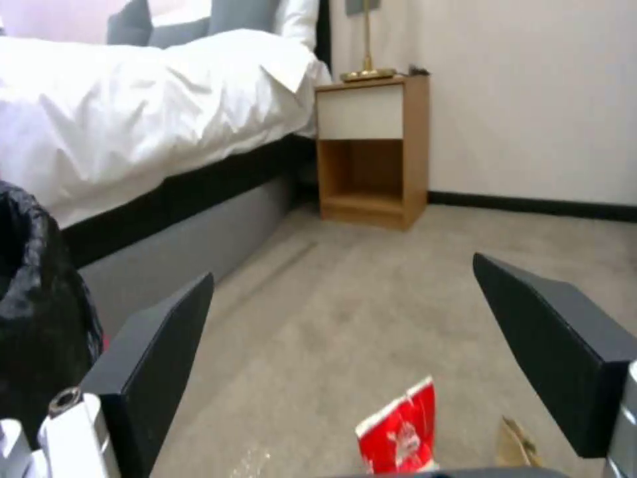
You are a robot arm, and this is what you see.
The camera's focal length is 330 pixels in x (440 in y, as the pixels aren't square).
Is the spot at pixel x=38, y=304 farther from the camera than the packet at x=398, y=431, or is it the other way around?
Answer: The packet at x=398, y=431
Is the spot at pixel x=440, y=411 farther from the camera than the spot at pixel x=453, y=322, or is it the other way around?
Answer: The spot at pixel x=453, y=322
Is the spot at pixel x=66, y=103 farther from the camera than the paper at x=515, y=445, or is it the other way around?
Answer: The spot at pixel x=66, y=103
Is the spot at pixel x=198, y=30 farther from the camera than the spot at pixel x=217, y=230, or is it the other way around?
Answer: The spot at pixel x=198, y=30
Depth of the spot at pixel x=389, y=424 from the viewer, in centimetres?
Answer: Approx. 47.8 centimeters
